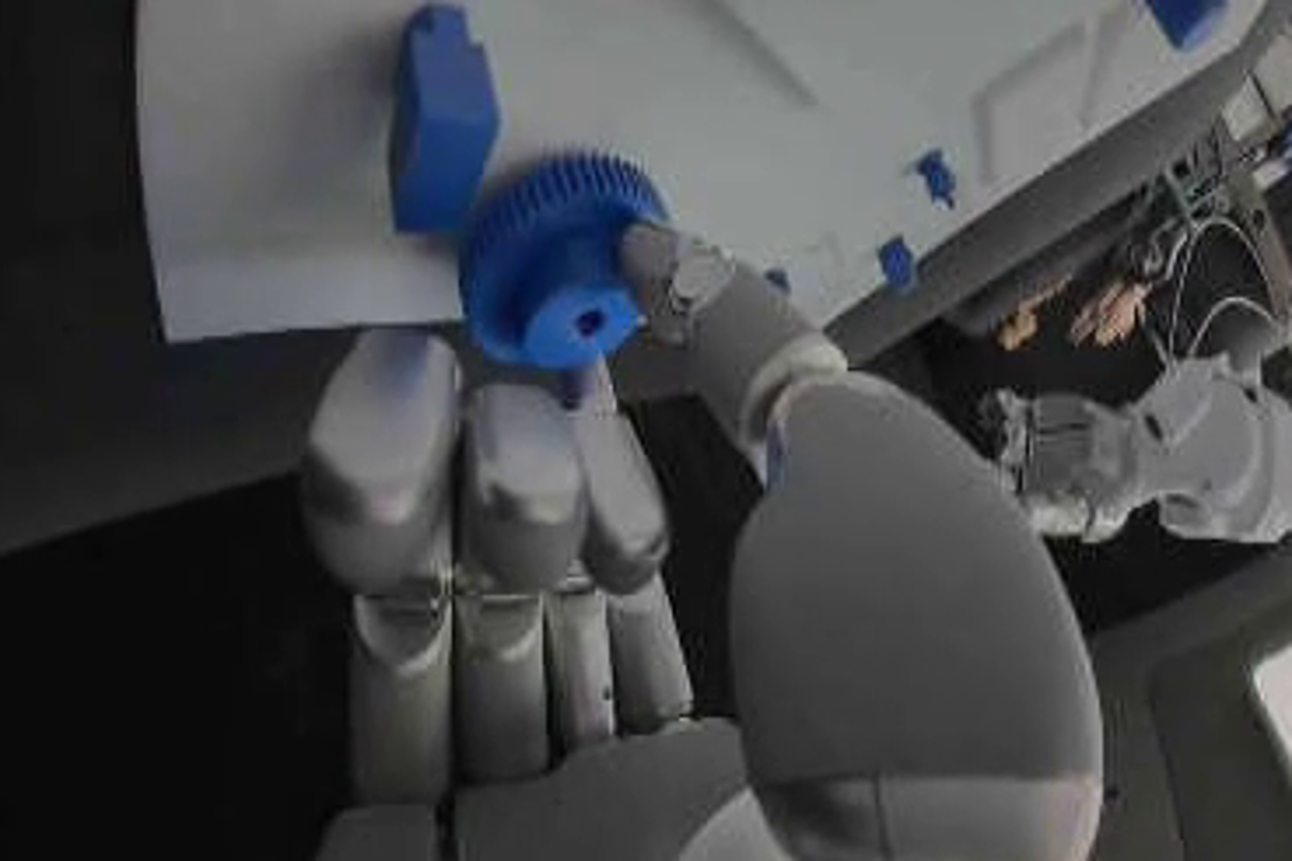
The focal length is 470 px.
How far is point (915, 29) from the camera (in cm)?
10.4
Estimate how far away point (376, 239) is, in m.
0.10
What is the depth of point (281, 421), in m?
0.14
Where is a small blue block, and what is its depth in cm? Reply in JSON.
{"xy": [442, 117], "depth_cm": 5.2}
